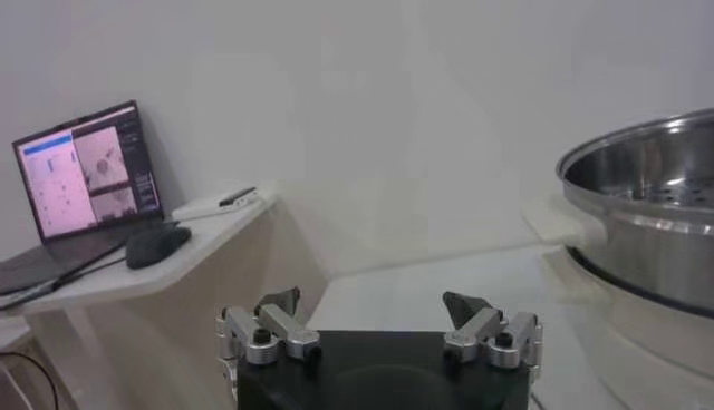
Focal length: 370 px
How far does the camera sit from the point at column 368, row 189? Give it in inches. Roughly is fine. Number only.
28

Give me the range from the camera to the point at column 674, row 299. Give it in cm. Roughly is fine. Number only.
25

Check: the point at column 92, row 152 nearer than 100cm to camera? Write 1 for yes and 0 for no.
1

